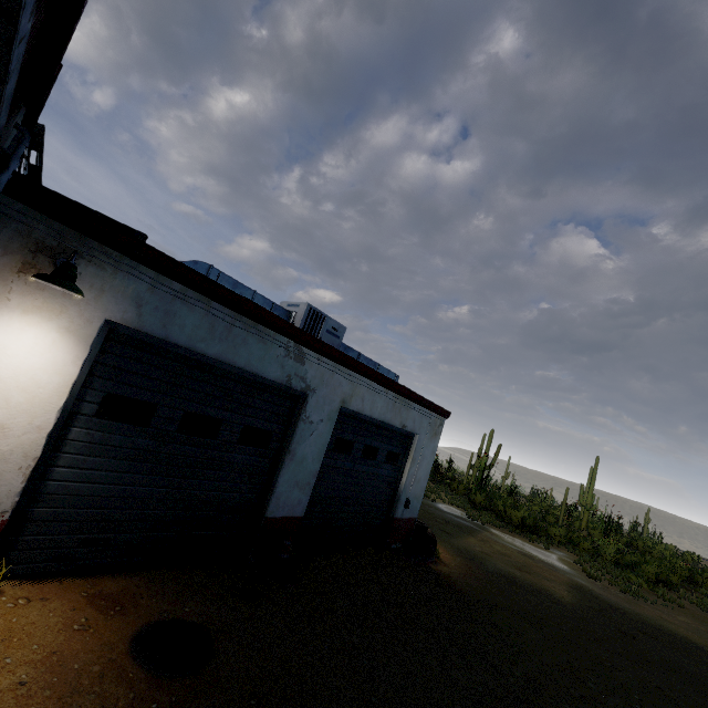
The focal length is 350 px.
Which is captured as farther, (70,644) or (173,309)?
(173,309)

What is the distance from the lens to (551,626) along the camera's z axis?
8.92 metres

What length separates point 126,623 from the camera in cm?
414

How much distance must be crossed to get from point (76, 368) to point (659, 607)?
24.5m

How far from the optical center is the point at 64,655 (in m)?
3.46

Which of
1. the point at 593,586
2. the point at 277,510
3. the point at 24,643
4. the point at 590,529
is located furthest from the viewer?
the point at 590,529

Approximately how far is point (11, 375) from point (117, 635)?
307 cm

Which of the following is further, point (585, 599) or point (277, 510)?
point (585, 599)

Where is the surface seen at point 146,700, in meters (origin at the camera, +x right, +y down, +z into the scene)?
(-1.94, 3.24, 3.31)

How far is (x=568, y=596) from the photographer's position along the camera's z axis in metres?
12.2

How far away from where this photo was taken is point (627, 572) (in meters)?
21.4

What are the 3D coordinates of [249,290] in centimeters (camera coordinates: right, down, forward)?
(-209, -127, 707)

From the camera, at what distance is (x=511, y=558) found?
15.7 m

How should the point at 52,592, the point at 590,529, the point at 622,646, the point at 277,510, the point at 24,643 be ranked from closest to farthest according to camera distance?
the point at 24,643
the point at 52,592
the point at 277,510
the point at 622,646
the point at 590,529

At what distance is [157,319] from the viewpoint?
15.6ft

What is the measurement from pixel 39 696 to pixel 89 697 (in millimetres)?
376

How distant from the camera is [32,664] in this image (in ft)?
10.7

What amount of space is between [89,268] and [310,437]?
4585 mm

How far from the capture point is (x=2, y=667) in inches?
123

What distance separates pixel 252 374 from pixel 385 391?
375 cm

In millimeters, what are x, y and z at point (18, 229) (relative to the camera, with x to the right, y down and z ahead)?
(-3484, -1292, 3674)

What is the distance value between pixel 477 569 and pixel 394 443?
19.3ft

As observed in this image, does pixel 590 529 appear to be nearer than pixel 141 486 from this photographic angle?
No
